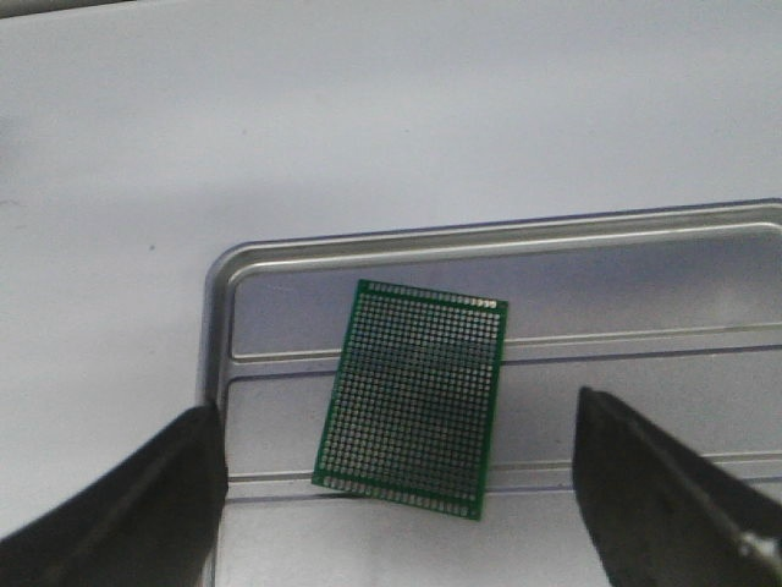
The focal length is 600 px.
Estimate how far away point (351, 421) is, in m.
0.223
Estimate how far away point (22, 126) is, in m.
0.301
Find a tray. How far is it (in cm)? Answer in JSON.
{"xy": [246, 275], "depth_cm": 25.2}
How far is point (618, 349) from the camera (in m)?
0.224
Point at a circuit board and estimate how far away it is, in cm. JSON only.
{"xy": [416, 396], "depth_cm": 22.4}
